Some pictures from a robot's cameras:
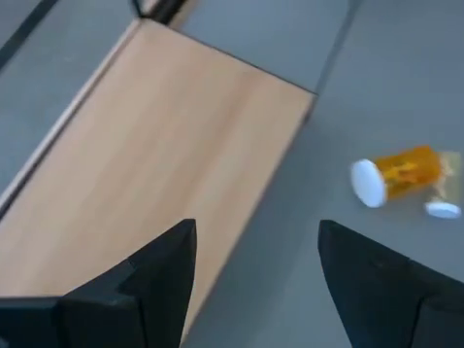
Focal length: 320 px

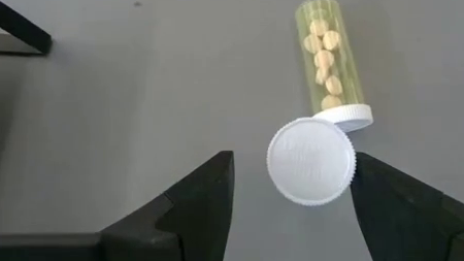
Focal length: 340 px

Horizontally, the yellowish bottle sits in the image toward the right.
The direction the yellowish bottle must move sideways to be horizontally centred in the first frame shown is left.
